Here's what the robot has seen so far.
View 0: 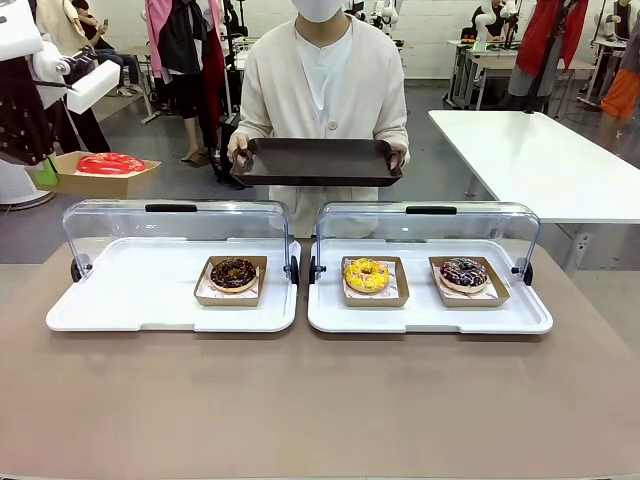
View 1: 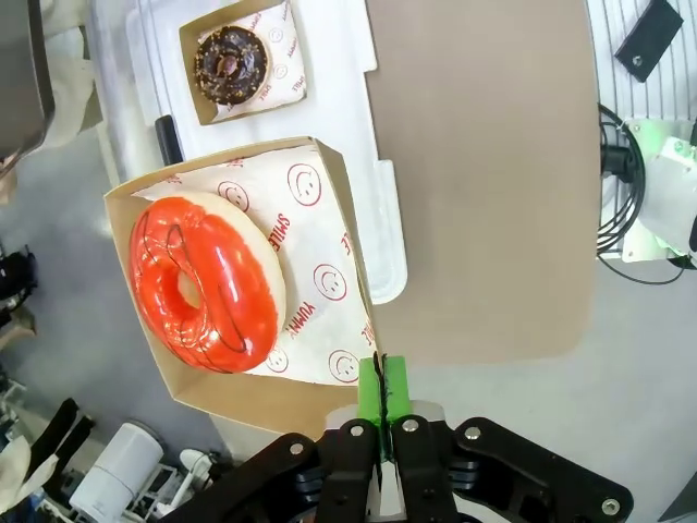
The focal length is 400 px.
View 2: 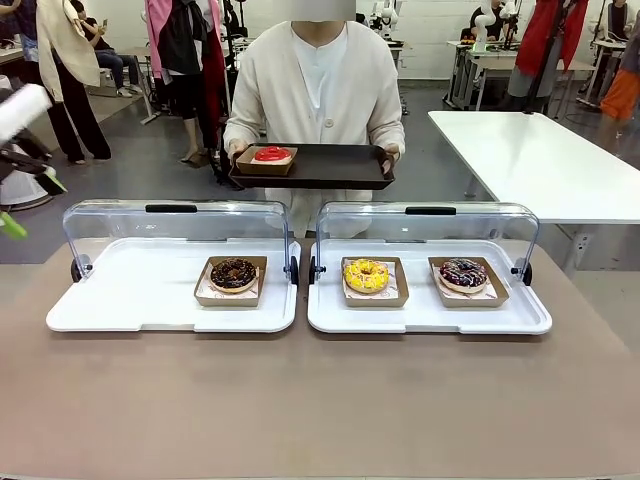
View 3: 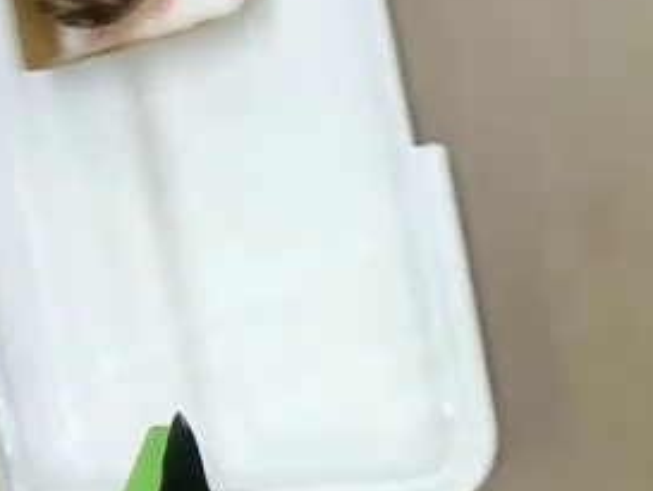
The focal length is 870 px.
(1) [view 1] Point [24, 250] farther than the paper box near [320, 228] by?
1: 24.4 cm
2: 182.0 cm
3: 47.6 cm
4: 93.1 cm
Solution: 2
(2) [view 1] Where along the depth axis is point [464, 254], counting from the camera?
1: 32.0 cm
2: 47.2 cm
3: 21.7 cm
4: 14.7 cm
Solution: 2
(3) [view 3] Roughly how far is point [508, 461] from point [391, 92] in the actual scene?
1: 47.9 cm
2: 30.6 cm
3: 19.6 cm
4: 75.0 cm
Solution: 3
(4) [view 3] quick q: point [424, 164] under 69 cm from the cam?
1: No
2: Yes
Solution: 2
